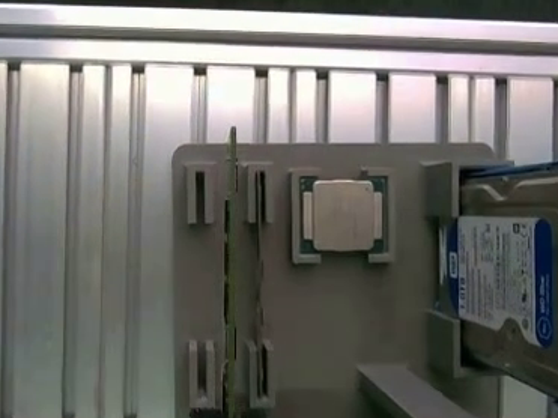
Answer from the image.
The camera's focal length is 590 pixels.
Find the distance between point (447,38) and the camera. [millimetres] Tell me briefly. The depth of point (447,38) is 407 millimetres.
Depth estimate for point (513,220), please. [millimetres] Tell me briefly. The estimated depth of point (513,220) from the camera is 310 millimetres.
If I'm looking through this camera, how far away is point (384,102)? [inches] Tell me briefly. Point (384,102) is at a depth of 15.9 inches.
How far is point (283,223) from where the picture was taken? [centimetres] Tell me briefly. Point (283,223) is at a depth of 37.8 centimetres.
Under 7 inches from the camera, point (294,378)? Nope.
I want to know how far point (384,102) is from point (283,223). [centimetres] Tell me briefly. In the real scene, point (384,102) and point (283,223) are separated by 10.6 centimetres, point to point.
